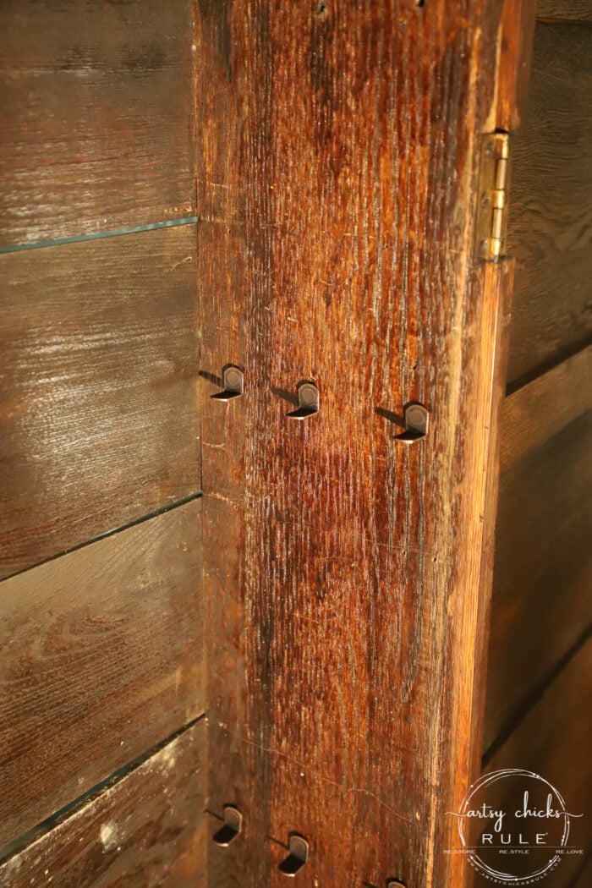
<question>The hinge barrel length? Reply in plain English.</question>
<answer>I'd say 2.4 inches.</answer>
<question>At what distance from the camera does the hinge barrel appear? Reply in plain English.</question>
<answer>It's 28.5 inches away.</answer>
